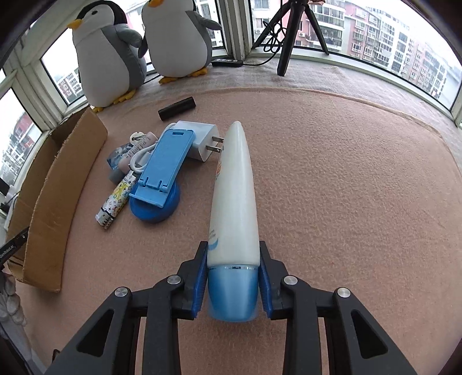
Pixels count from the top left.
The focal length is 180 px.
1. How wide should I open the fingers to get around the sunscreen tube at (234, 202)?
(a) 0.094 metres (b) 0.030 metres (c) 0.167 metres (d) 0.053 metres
(b) 0.030 metres
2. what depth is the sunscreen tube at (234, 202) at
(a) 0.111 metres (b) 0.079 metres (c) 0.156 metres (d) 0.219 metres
(a) 0.111 metres
